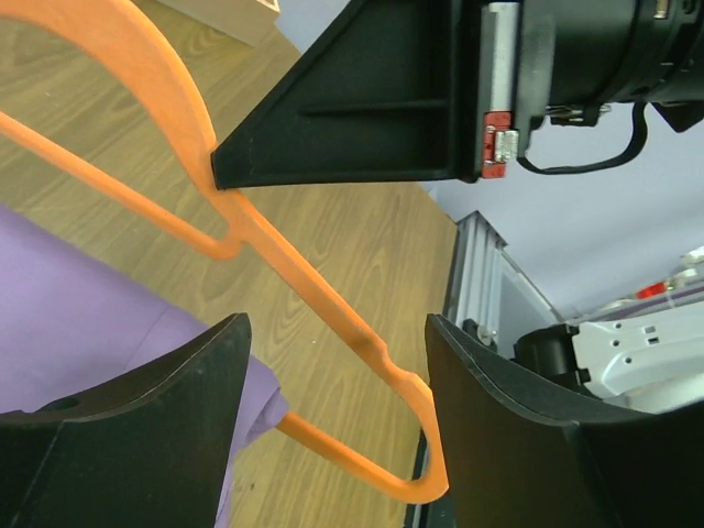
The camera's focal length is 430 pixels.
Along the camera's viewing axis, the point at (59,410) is 6.9 centimeters out.
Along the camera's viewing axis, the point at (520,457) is 6.6 centimeters out.
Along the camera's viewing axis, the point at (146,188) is 33.1 centimeters out.
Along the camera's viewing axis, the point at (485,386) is 8.5 centimeters out.
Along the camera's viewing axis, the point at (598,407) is 7.0 centimeters out.
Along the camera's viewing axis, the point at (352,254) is 47.5 centimeters out.
